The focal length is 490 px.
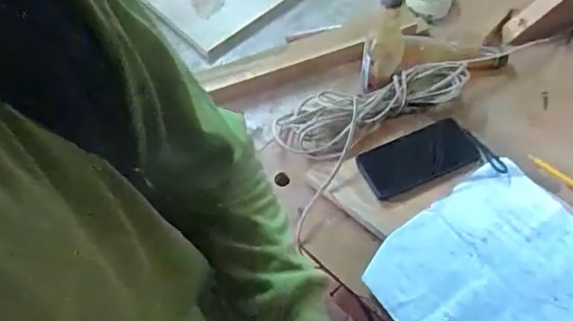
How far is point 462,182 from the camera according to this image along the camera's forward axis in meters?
0.663

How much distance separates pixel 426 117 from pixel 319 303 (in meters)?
0.456

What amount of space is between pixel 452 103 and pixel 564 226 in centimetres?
22.4

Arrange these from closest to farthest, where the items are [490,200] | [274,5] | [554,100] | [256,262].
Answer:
[256,262] < [490,200] < [554,100] < [274,5]

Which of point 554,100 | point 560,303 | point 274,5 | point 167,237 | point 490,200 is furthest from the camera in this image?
point 274,5

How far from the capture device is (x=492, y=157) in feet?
2.218

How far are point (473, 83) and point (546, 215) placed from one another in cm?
23.6

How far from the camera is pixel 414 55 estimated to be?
75.4cm

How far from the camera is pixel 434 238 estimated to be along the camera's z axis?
0.627 metres

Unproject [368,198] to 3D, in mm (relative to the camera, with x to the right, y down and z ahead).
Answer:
(112, 51, 665)

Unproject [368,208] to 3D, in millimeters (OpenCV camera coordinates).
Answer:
(111, 66, 662)

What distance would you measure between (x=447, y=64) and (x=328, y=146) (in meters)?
0.213

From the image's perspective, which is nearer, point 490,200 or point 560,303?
point 560,303

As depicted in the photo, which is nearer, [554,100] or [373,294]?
[373,294]

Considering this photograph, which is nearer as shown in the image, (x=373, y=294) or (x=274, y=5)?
(x=373, y=294)

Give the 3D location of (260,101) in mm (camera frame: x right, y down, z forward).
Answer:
(-40, -93, 769)

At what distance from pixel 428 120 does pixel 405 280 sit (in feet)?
0.808

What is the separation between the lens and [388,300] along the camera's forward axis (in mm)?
592

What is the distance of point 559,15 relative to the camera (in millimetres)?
801

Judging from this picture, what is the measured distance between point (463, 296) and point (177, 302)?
0.400 m

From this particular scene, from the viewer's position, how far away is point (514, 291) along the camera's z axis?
23.18 inches

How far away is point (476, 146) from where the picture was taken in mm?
692

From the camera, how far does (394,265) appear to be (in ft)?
1.998
